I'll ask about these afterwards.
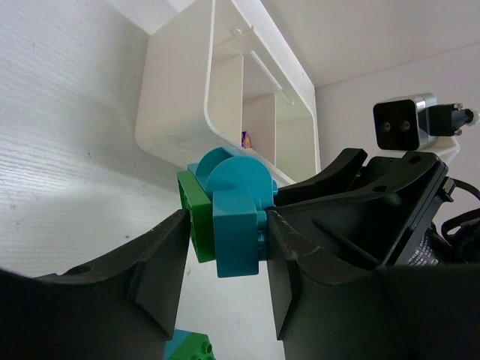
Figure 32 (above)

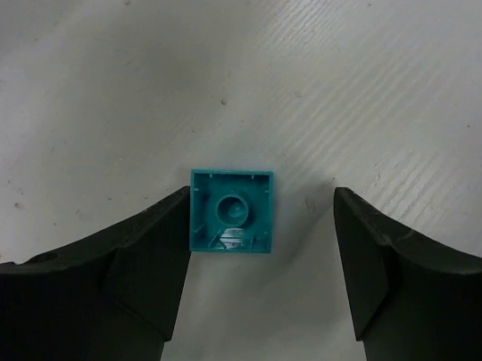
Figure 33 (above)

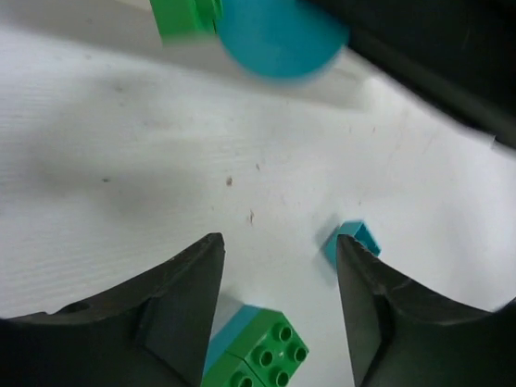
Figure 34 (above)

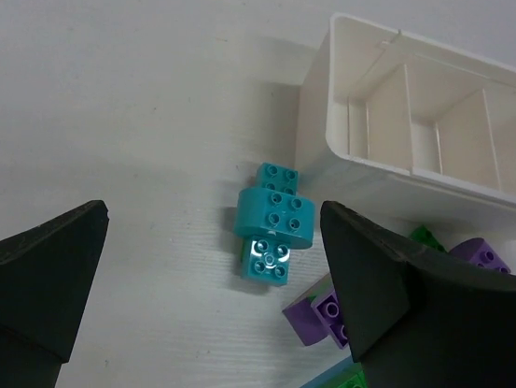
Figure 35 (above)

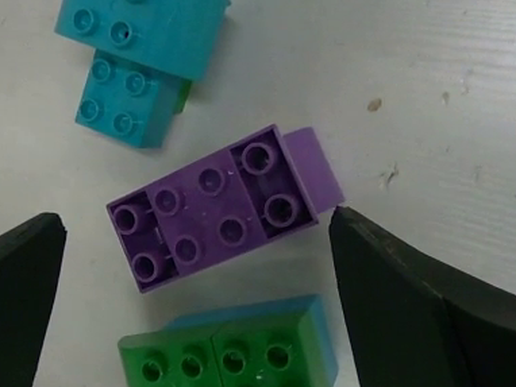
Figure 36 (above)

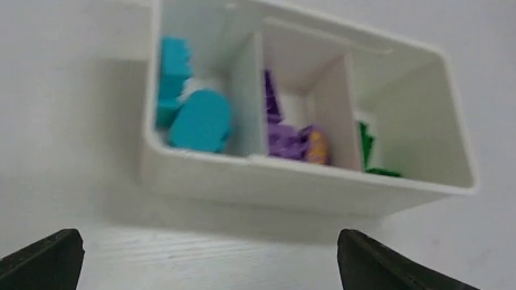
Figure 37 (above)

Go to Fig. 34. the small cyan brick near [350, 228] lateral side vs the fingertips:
Right
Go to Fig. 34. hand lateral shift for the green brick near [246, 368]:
Left 20 mm
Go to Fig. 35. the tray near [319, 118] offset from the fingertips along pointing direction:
126 mm
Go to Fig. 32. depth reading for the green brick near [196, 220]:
139 mm
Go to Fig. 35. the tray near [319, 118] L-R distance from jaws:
Right 74 mm
